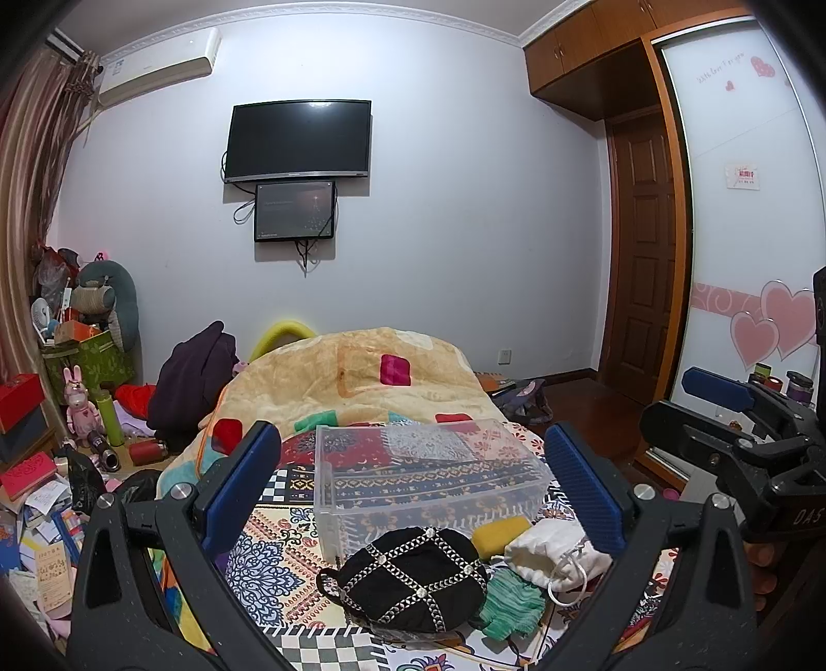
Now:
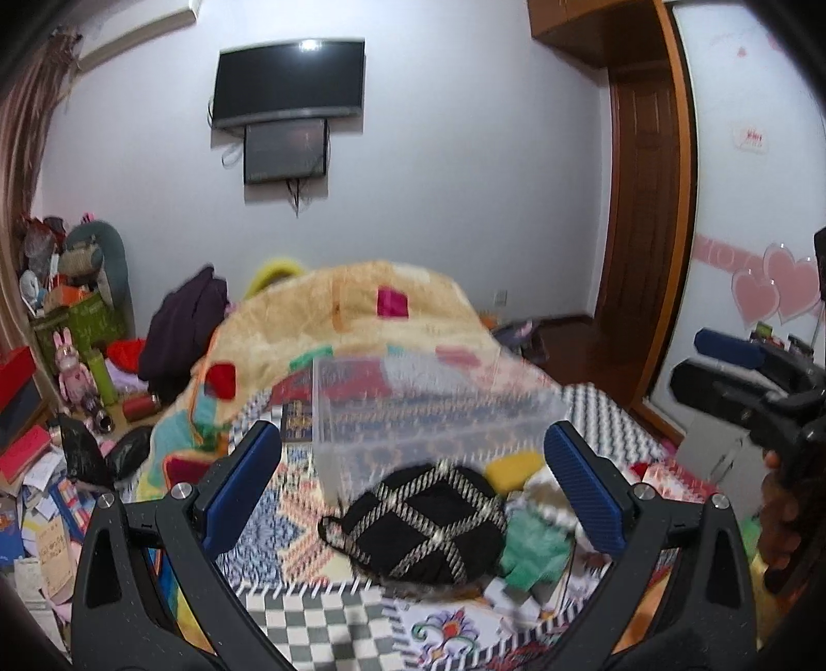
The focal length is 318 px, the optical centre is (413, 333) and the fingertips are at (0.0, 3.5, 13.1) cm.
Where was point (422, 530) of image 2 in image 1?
[409, 583]
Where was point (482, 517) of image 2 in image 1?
[465, 574]
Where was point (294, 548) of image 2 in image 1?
[293, 596]
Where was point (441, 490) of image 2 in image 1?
[428, 551]
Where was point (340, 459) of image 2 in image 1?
[340, 521]
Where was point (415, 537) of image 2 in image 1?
[402, 590]
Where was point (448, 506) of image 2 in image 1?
[433, 565]
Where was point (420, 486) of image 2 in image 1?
[409, 546]
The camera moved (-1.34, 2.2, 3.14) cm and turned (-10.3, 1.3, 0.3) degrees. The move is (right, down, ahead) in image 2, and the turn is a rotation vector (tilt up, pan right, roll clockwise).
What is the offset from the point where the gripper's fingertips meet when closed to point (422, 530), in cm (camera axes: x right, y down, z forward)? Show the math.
Same point in image 1: (409, 583)
Lens distortion: too large to triangulate
Depth by eye ~ 18.6 cm
Right of the camera ~ 0.6 cm
Down from the camera ~ 13.4 cm
From the fingertips = (right, down, depth) - fingertips = (0.6, 13.4, 18.6) - (0.0, 3.5, 13.1) = (0.6, 9.9, 5.5) cm
Would the fingertips close on that exact spot? no
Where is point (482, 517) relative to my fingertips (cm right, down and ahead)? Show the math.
Same point in image 1: (465, 574)
Lens distortion: significant, but it mostly cancels in the depth
Corrected for the turn = (465, 574) rotated by (10.3, -1.3, -0.3) degrees = (453, 493)
Shift in x = 453 - 482 = -29 px
Pixels from centre = 453 - 413 = 40 px
Depth = (focal length * move right - pixels from centre * move ahead) / shift = (318 * (-1.34) - 40 * 3.14) / (-29) = (-426.12 - 125.6) / (-29) = -551.72 / (-29) = 19.0 cm
Right of the camera ~ 4.8 cm
Down from the camera ~ 12.8 cm
From the fingertips = (right, down, depth) - fingertips = (4.8, 12.8, 19.0) - (0.0, 3.5, 13.1) = (4.8, 9.3, 5.9) cm
Would the fingertips close on that exact spot? no
